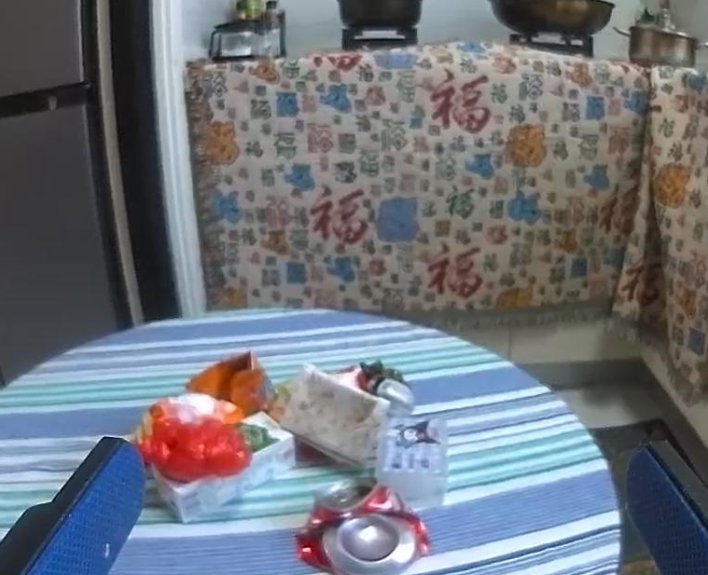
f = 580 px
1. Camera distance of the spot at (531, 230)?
1192 mm
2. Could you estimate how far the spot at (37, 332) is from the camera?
1285 mm
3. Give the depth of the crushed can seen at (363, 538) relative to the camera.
393 mm
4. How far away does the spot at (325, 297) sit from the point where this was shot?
1270 mm
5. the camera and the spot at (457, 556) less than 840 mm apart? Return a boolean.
True
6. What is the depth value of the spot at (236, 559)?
401 mm
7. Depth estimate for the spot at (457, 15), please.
1573 mm
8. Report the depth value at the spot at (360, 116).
1113 mm
